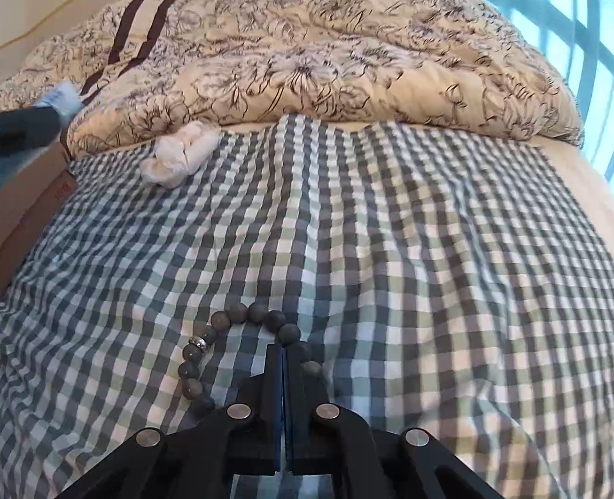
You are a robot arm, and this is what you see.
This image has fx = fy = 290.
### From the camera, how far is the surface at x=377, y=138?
Approximately 0.276 m

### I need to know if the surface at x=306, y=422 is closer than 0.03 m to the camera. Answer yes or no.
No

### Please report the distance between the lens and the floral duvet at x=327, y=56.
Approximately 0.332 m

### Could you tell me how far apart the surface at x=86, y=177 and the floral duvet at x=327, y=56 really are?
Approximately 0.378 m

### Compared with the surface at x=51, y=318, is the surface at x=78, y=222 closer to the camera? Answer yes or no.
No

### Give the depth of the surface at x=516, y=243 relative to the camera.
Approximately 0.183 m

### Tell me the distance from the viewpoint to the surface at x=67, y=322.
Approximately 0.156 m

